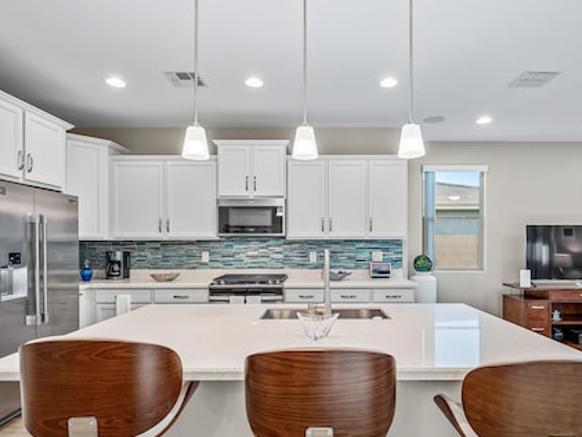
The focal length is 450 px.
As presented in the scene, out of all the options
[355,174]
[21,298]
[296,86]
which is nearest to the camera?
[21,298]

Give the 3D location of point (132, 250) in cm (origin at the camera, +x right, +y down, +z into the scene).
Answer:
(-174, 37, 512)

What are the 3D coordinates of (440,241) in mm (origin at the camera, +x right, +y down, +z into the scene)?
(1855, 285, 5511)

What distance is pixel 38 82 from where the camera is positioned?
12.6 feet

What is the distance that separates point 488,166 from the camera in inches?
217

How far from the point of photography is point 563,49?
9.79ft

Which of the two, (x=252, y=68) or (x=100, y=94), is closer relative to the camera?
(x=252, y=68)

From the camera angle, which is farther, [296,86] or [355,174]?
[355,174]

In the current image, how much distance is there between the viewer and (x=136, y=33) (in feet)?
9.68

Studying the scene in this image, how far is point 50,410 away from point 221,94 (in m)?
3.17

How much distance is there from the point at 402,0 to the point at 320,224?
2.61 meters

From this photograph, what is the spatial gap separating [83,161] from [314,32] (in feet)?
9.54

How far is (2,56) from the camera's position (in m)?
3.35

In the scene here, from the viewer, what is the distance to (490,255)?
17.9 feet

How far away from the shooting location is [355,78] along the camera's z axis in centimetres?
360

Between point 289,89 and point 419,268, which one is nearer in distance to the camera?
point 289,89

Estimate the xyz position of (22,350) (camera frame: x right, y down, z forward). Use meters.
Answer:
(-0.79, 0.39, 1.37)

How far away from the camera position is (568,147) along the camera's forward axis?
551 centimetres

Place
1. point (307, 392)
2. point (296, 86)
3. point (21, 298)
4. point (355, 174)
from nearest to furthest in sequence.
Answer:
point (307, 392) < point (21, 298) < point (296, 86) < point (355, 174)

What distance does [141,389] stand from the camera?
1.34 meters

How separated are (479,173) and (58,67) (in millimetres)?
4577

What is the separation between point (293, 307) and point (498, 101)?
277cm

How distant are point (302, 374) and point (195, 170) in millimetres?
3821
